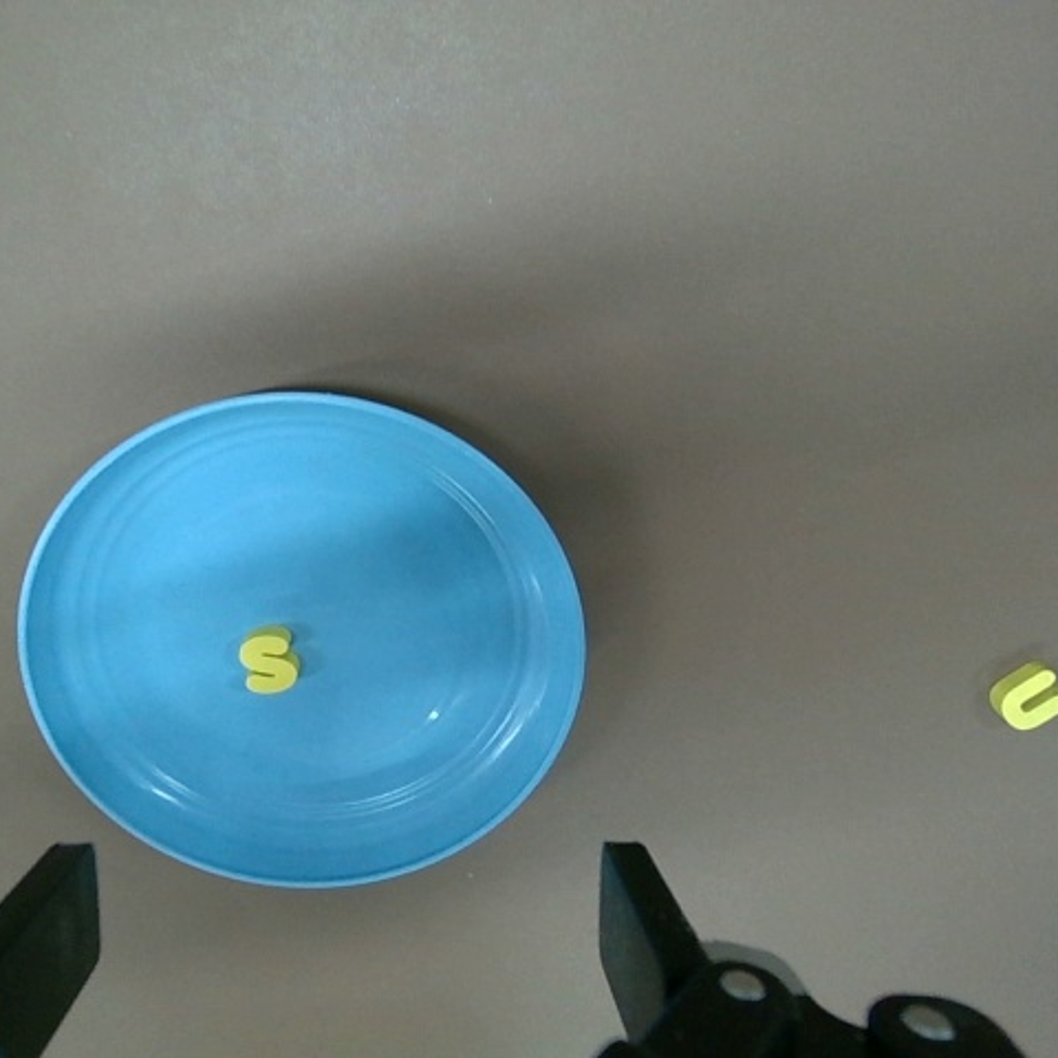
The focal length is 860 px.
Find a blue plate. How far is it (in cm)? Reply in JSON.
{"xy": [338, 519], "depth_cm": 29.7}
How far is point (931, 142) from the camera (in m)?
0.264
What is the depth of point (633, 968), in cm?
12.6
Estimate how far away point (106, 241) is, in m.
0.269
